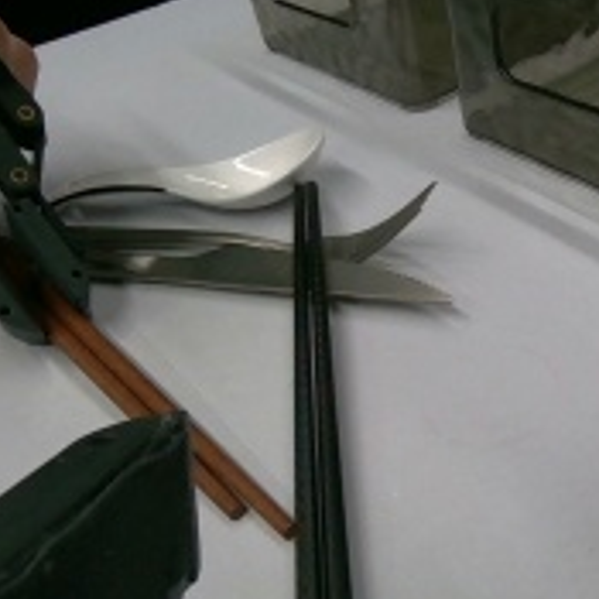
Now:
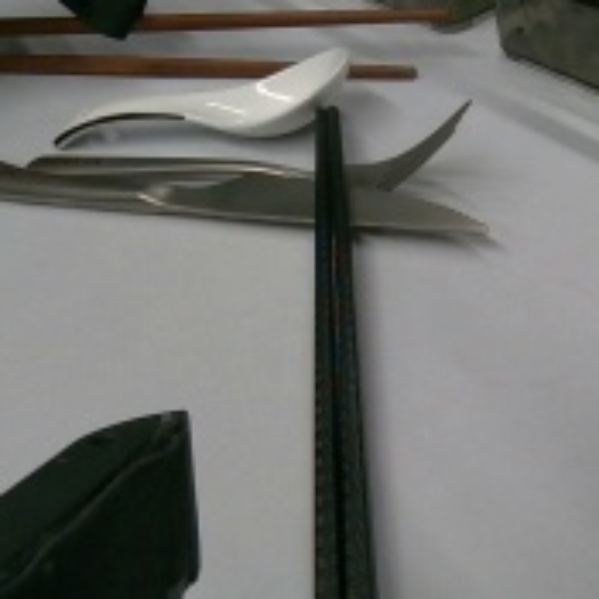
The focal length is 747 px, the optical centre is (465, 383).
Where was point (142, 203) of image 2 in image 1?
[125, 272]
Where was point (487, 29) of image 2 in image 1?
[451, 108]
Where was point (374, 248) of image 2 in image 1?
[349, 316]
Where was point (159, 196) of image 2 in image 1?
[142, 266]
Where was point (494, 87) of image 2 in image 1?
[458, 163]
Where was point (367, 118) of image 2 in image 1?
[341, 189]
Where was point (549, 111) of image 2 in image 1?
[509, 187]
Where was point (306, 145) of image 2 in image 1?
[283, 217]
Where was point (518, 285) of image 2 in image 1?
[482, 351]
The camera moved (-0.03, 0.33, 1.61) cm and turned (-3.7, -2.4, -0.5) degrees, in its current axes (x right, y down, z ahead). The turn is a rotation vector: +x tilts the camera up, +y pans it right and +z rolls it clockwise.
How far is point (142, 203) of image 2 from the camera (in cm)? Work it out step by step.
In image 1: (125, 272)
Lens distortion: small
Corrected for the turn = (125, 272) rotated by (3.7, 2.4, 0.5) degrees = (160, 222)
Disparity in y = 222 − 203 = 19 px
Pixels from centre = 222 − 383 = -161 px
Depth = (focal length × move down − pixels from centre × move ahead) ÷ disparity = (747 × 0.33 − (-161) × 1.61) ÷ 19 = (246.51 − (-259.21)) ÷ 19 = 505.72 ÷ 19 = 26.6 cm
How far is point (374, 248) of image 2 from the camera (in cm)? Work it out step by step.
In image 1: (349, 316)
Lens distortion: small
Corrected for the turn = (349, 316) rotated by (3.7, 2.4, 0.5) degrees = (381, 267)
Disparity in y = 267 − 248 = 19 px
Pixels from centre = 267 − 383 = -116 px
Depth = (focal length × move down − pixels from centre × move ahead) ÷ disparity = (747 × 0.33 − (-116) × 1.61) ÷ 19 = (246.51 − (-186.76)) ÷ 19 = 433.27 ÷ 19 = 22.8 cm
